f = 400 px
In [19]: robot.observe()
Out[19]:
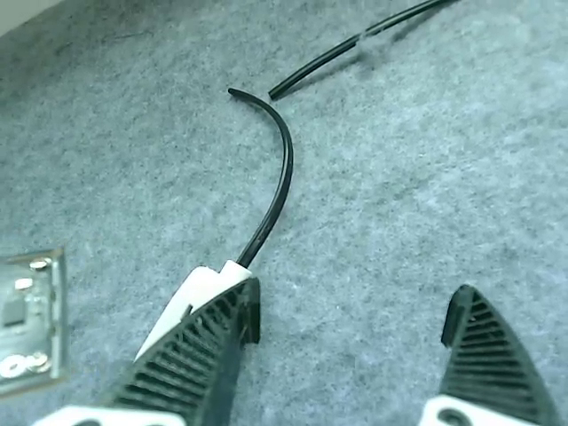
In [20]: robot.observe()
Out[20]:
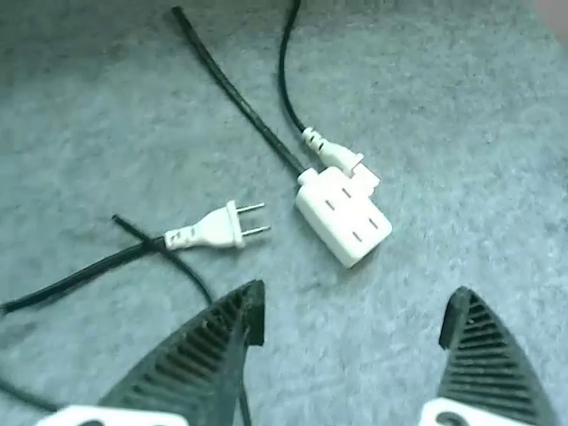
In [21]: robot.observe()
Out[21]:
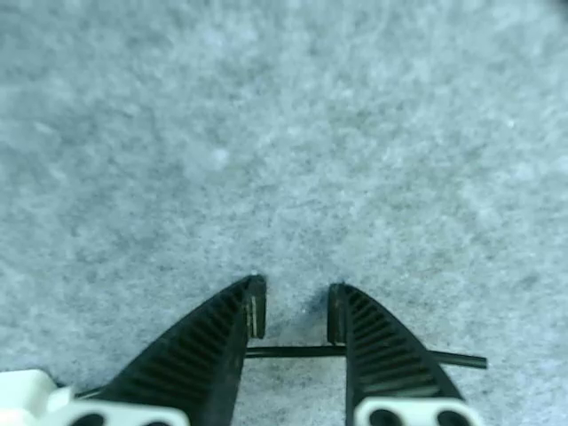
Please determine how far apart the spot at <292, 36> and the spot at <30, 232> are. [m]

0.083

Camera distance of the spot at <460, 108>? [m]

0.091

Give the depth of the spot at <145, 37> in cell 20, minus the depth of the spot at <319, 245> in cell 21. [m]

0.141

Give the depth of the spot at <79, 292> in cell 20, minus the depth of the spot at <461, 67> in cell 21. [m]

0.108

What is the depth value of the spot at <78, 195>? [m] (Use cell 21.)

0.100

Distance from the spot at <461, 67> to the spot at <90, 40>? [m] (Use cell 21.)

0.077

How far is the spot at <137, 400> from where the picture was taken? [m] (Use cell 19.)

0.079

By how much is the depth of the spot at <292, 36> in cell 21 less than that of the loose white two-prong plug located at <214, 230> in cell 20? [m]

0.130

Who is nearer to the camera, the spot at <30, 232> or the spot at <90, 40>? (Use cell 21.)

spot at <90, 40>

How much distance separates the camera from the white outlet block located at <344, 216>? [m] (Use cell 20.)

0.214

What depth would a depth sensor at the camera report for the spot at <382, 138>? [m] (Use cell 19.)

0.181

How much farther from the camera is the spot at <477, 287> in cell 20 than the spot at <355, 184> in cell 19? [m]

0.064

